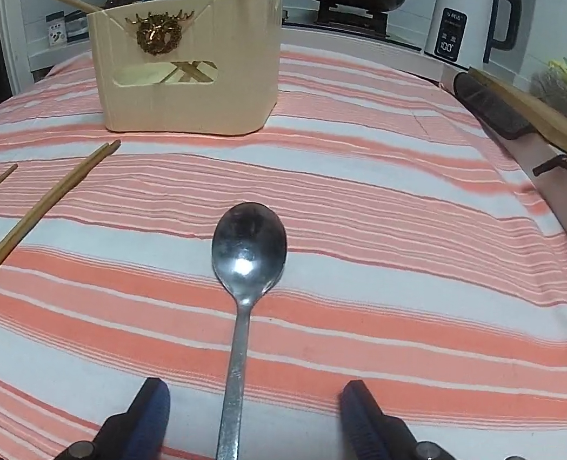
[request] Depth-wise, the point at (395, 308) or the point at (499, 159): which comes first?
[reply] point at (395, 308)
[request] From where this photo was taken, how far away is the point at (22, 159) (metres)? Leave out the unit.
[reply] 0.248
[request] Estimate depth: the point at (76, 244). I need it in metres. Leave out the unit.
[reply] 0.163
